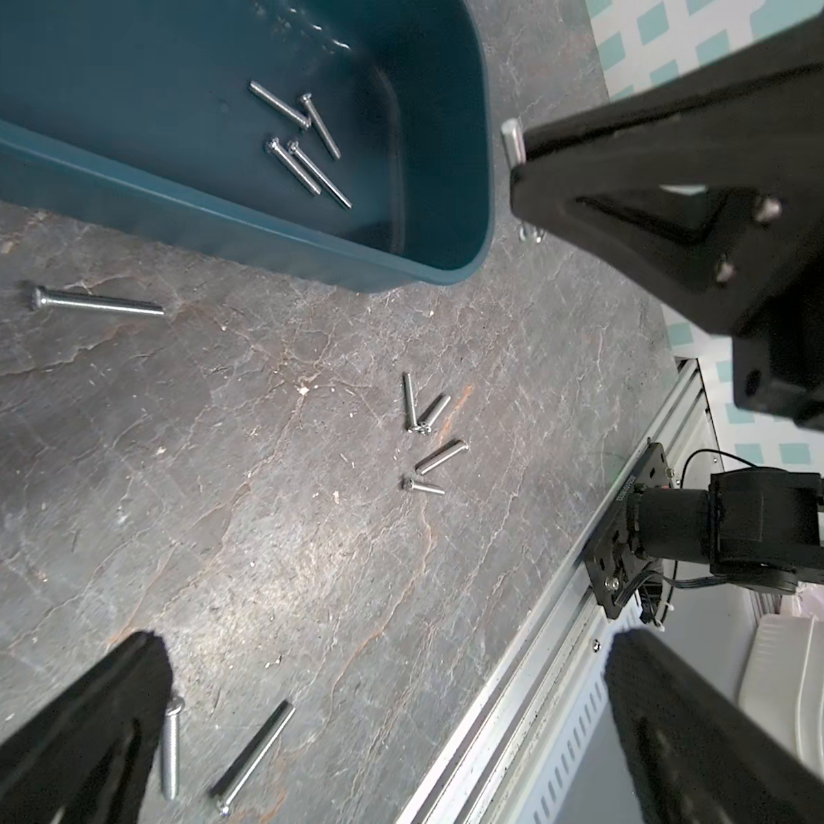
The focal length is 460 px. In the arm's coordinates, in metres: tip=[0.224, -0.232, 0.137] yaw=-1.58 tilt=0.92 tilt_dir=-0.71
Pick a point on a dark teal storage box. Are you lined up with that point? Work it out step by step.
Dark teal storage box: pixel (84, 107)
Spot straight below the gripper: (186, 578)
Error right in the image ≈ -0.054 m
Error up in the image ≈ 0.168 m
Image right, in the arm's axes = (cos(yaw), sin(yaw)) = (cos(-1.58), sin(-1.58)) = (-0.009, -1.000)
Image up, in the arm's axes = (-sin(yaw), cos(yaw)) = (1.000, -0.009)
Move = error right × image right + error up × image up = -0.054 × (-0.009, -1.000) + 0.168 × (1.000, -0.009) = (0.168, 0.052) m
Goal = tip + move = (0.224, -0.232) + (0.168, 0.052) = (0.392, -0.180) m
Distance to move = √(0.168² + 0.052²) = 0.176 m
Lined up (within 0.02 m)? 0.176 ≥ 0.02, so no
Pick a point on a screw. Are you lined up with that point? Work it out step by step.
Screw: pixel (43, 296)
Spot straight below the gripper: (186, 578)
Error right in the image ≈ -0.058 m
Error up in the image ≈ 0.095 m
Image right, in the arm's axes = (cos(yaw), sin(yaw)) = (cos(-1.58), sin(-1.58)) = (-0.009, -1.000)
Image up, in the arm's axes = (-sin(yaw), cos(yaw)) = (1.000, -0.009)
Move = error right × image right + error up × image up = -0.058 × (-0.009, -1.000) + 0.095 × (1.000, -0.009) = (0.096, 0.057) m
Goal = tip + move = (0.224, -0.232) + (0.096, 0.057) = (0.320, -0.175) m
Distance to move = √(0.096² + 0.057²) = 0.112 m
Lined up (within 0.02 m)? 0.112 ≥ 0.02, so no
